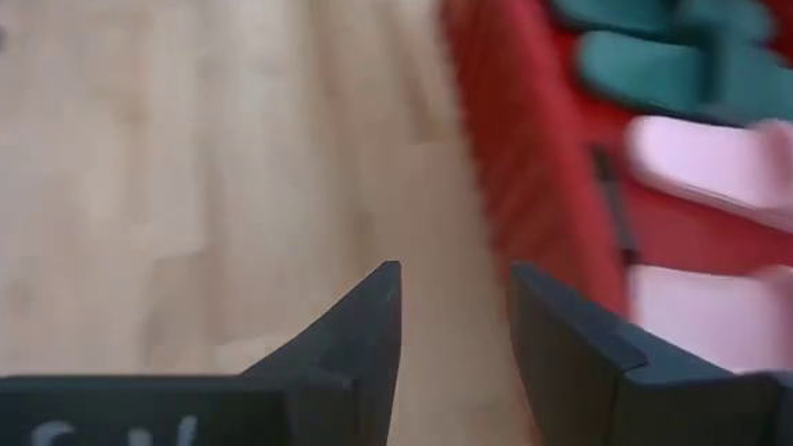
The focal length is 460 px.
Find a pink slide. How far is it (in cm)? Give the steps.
Pixel: (765, 172)
Edges: (737, 214), (766, 120)
Span in pixels = √((766 - 737)² + (214 - 120)²) = 98 px
True span ≈ 9.8 cm
Depth = focal length · true span / span in pixels = 460 · 9.8 / 98 = 46.0 cm
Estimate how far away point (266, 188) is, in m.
0.414
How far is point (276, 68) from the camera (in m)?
0.474
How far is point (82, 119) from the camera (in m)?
0.418
